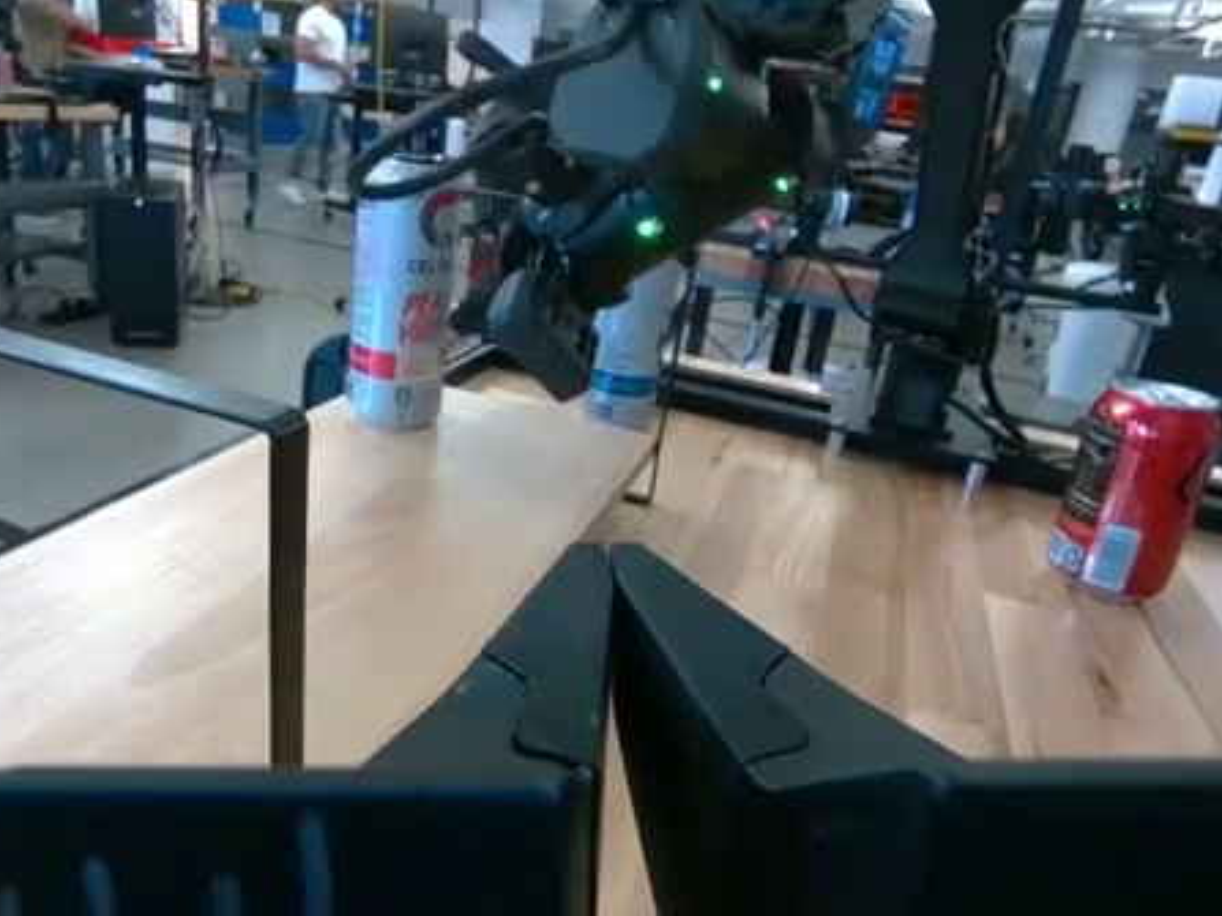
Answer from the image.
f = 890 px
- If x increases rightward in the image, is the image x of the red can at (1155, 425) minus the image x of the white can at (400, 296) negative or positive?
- Positive
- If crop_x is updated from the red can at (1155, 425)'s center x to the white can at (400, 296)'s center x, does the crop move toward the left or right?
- Left
